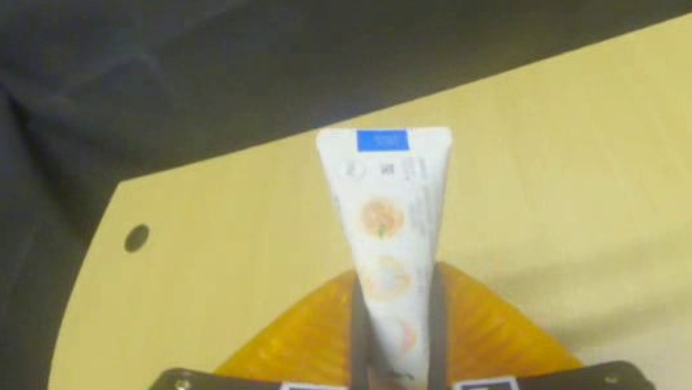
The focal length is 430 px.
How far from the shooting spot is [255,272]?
16.86 inches

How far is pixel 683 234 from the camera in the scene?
0.808 feet

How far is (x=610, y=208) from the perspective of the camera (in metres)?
0.293

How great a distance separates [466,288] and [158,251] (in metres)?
0.477

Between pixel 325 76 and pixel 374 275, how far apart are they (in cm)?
45.9

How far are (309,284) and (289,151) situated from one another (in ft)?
0.694

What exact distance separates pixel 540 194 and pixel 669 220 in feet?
0.381

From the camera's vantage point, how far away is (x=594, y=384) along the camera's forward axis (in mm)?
74

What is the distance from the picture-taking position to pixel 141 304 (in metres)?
0.469

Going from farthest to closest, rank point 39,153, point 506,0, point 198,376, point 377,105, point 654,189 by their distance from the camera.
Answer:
point 39,153
point 377,105
point 506,0
point 654,189
point 198,376

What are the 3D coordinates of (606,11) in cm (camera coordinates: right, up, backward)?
(31.2, 23.4, -38.5)

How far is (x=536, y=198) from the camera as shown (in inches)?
13.21

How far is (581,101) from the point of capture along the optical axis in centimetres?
36.4

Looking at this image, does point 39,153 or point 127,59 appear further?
point 39,153

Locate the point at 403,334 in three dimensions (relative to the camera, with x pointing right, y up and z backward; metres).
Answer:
(0.018, -0.055, -0.137)

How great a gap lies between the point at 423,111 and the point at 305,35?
0.620 ft

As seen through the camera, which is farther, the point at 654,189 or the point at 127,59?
the point at 127,59

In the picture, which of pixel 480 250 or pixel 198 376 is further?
pixel 480 250

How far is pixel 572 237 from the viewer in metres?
0.299

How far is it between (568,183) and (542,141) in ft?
0.198

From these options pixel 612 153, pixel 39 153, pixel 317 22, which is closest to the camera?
pixel 612 153

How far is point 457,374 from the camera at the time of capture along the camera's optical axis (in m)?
0.094

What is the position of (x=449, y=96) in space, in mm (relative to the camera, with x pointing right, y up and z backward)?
(120, 127, -462)
